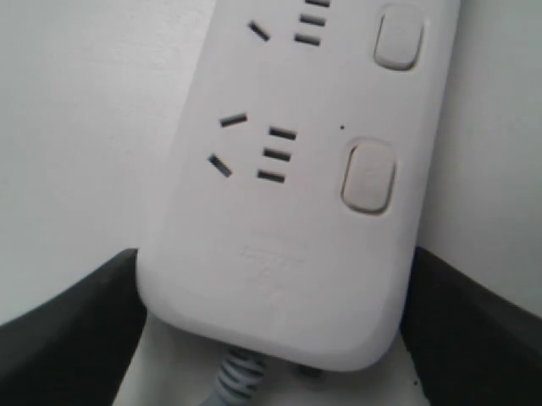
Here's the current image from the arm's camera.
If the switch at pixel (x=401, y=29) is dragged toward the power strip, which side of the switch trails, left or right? right
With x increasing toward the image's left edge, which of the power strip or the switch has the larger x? the power strip
